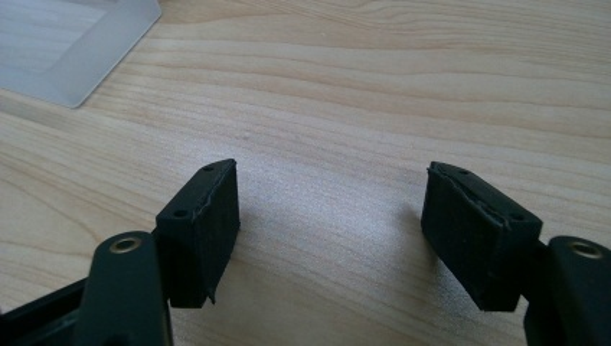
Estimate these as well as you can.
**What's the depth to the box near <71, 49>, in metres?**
0.125

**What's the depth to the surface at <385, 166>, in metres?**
0.117

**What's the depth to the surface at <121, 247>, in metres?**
0.064

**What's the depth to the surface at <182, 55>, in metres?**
0.146

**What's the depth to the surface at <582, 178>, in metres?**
0.115

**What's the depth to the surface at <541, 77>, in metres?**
0.140

